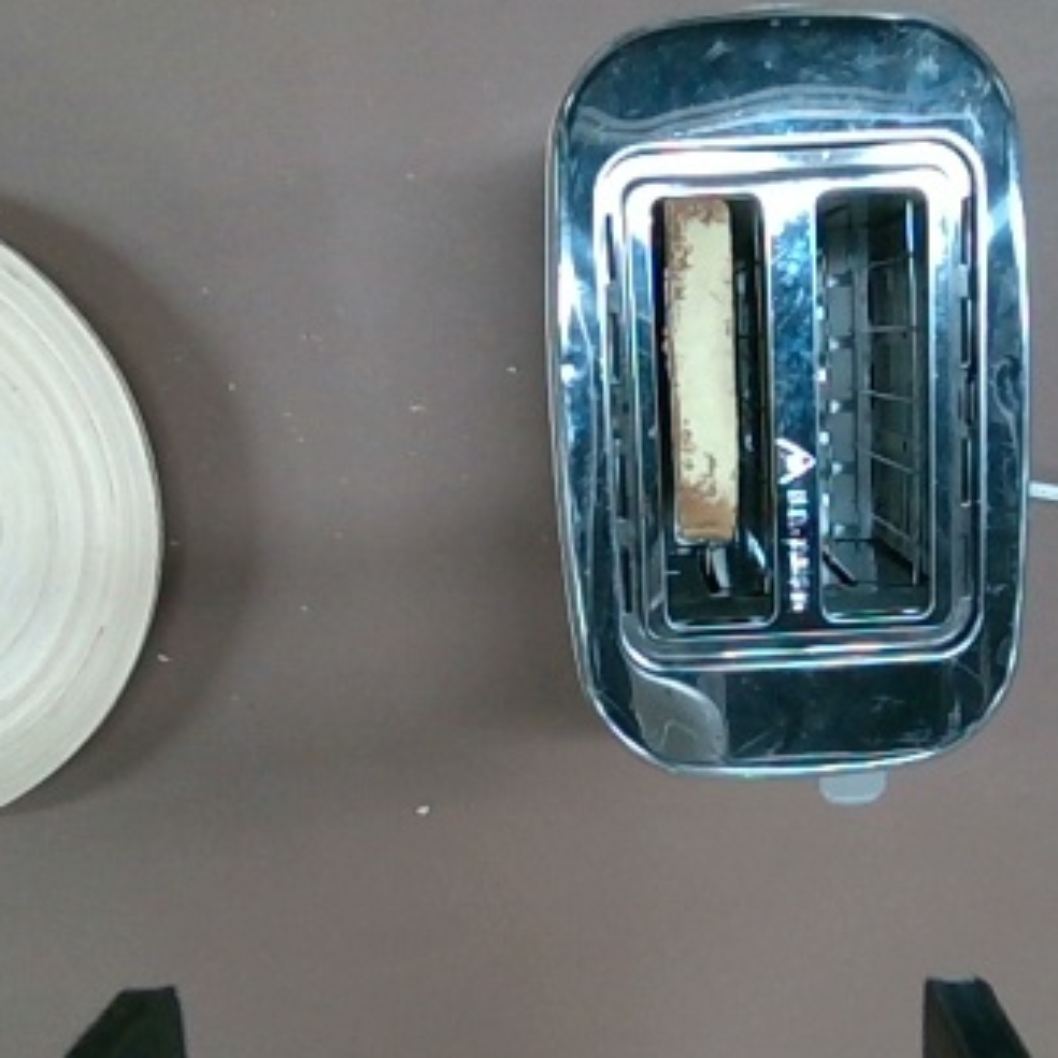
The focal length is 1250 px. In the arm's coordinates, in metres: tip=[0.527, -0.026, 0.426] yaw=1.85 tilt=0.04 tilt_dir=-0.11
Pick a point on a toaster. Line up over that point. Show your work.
Toaster: at (785, 230)
Where the gripper would land: (611, 614)
Offset right in the image ≈ 0.057 m
Offset up in the image ≈ 0.123 m
Image right, in the arm's axes = (cos(yaw), sin(yaw)) = (cos(1.85), sin(1.85)) = (-0.276, 0.961)
Image up, in the arm's axes = (-sin(yaw), cos(yaw)) = (-0.961, -0.276)
Move = offset right × image right + offset up × image up = 0.057 × (-0.276, 0.961) + 0.123 × (-0.961, -0.276) = (-0.134, 0.021) m
Target = tip + move = (0.527, -0.026) + (-0.134, 0.021) = (0.393, -0.005) m
Length of the move = √((-0.134)² + 0.021²) = 0.136 m
Lined up before moving (within 0.02 m)? 0.136 ≥ 0.02, so no
